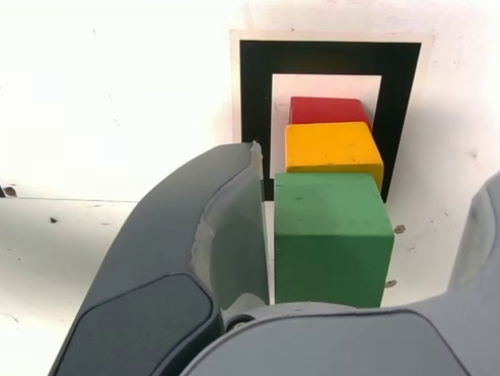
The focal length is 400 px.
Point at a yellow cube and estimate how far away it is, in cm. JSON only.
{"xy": [317, 147], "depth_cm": 17.5}
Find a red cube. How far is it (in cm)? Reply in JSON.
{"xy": [306, 109], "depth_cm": 21.6}
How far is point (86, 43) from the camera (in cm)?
21.7
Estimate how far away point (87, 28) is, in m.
0.21
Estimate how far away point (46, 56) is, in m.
0.22
